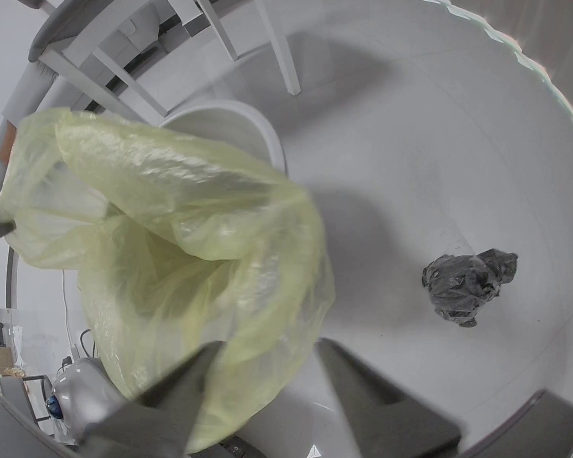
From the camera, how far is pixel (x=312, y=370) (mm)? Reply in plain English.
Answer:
The depth of pixel (x=312, y=370) is 297 millimetres.
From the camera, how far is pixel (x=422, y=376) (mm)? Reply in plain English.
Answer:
The depth of pixel (x=422, y=376) is 251 millimetres.
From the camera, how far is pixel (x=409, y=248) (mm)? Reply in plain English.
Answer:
The depth of pixel (x=409, y=248) is 316 millimetres.
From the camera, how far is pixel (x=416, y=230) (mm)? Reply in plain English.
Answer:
The depth of pixel (x=416, y=230) is 321 millimetres.
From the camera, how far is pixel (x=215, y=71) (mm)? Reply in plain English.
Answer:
The depth of pixel (x=215, y=71) is 610 millimetres.
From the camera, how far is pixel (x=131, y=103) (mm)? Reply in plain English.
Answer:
The depth of pixel (x=131, y=103) is 769 millimetres.
